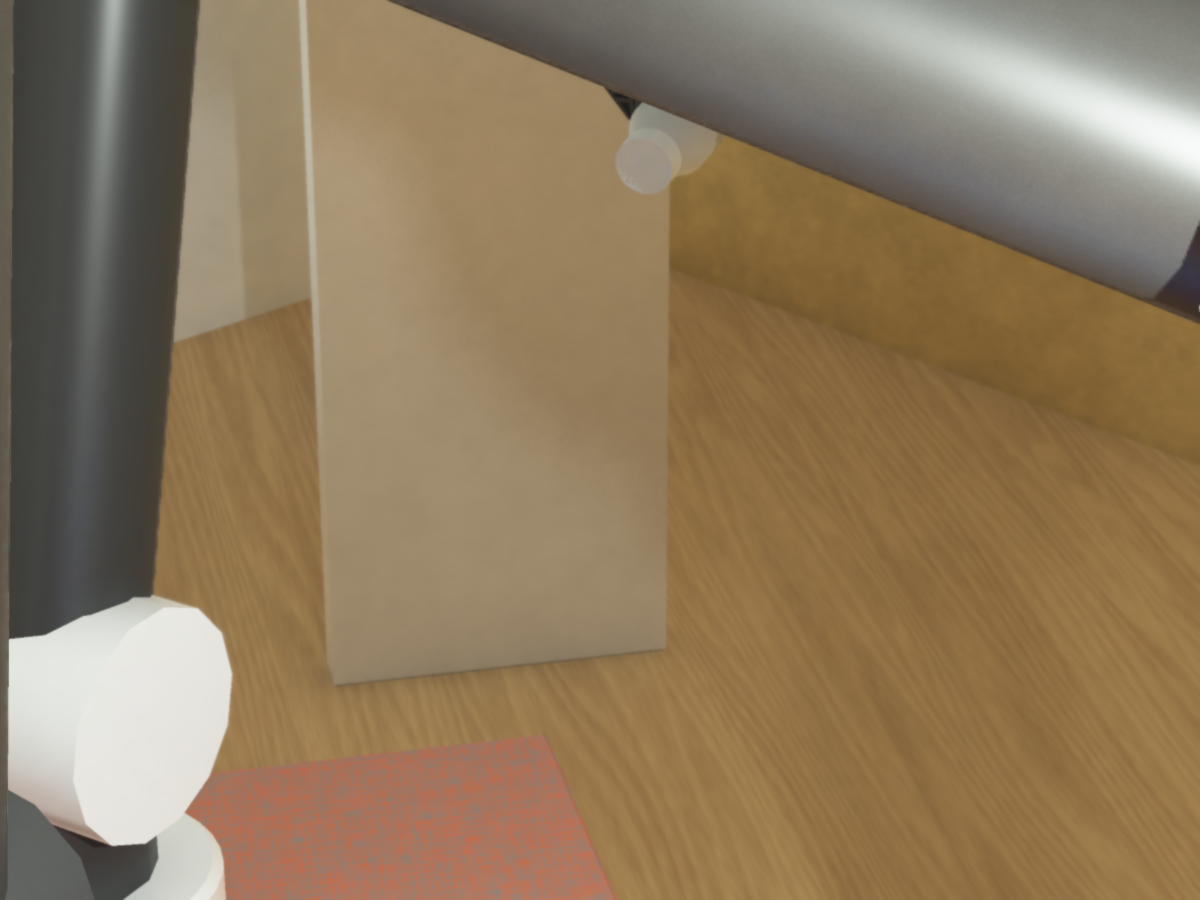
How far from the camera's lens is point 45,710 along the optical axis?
120.3 centimetres

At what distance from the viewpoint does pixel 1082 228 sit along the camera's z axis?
0.74 metres

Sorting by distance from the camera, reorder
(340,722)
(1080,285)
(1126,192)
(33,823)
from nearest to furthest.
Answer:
(1126,192)
(33,823)
(340,722)
(1080,285)

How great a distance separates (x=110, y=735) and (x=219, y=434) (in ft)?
7.84

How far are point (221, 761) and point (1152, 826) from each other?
846mm

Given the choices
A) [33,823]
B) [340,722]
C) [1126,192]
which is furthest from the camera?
[340,722]

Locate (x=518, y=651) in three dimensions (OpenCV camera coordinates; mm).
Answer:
(-79, 195, 3074)

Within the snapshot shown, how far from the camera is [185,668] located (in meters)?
1.25

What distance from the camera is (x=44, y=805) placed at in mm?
1221

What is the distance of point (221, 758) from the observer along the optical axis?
115.15 inches

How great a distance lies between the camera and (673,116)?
1571 mm

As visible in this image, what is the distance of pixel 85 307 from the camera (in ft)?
3.90

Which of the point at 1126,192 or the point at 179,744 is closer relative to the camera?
the point at 1126,192

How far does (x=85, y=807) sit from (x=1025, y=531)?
224.2cm

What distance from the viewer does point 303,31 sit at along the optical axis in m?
2.80

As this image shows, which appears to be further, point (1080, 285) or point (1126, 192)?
point (1080, 285)

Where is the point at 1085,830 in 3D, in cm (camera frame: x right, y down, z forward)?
(42.9, 33.7, 280.7)

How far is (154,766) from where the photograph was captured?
1.24 meters

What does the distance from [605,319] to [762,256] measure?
1.00 meters

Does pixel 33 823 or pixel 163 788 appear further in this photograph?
pixel 163 788

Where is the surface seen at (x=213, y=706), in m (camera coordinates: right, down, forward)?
(-0.154, 0.103, 1.269)

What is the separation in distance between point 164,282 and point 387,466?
1757mm

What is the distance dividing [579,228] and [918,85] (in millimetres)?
2185
